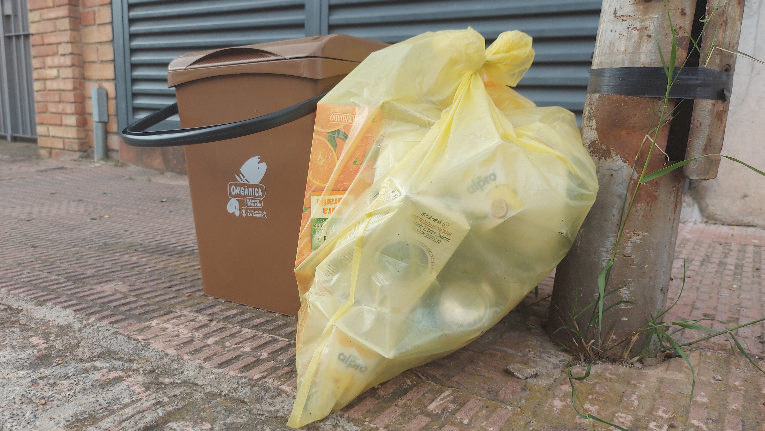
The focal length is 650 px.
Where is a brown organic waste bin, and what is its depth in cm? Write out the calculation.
Location: (251, 161)
Endpoints: (233, 301), (265, 43)
Size in the image = √((265 − 233)² + (301 − 43)²) = 260 px
True size ≈ 29.0 cm
Distance from the camera = focal length × true size / size in the image = 650 × 29.0 / 260 = 72.5 cm
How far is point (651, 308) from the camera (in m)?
0.639
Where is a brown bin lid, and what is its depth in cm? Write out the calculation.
Location: (276, 59)
Endpoints: (167, 68), (386, 45)
Size in the image = √((386 − 167)² + (68 − 45)²) = 220 px
True size ≈ 23.4 cm
Distance from the camera = focal length × true size / size in the image = 650 × 23.4 / 220 = 69.1 cm
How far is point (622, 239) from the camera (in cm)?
62.6
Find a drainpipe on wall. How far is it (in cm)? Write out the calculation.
Location: (99, 122)
Endpoints: (99, 88), (100, 159)
Size in the image = √((100 − 99)² + (159 − 88)²) = 71 px
True size ≈ 21.7 cm
Distance from the camera = focal length × true size / size in the image = 650 × 21.7 / 71 = 198.7 cm
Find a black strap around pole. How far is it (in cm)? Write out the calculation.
Location: (659, 83)
Endpoints: (590, 80), (732, 84)
Size in the image = √((732 − 590)² + (84 − 80)²) = 142 px
True size ≈ 13.0 cm
Distance from the camera = focal length × true size / size in the image = 650 × 13.0 / 142 = 59.5 cm
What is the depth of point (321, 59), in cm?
65.8
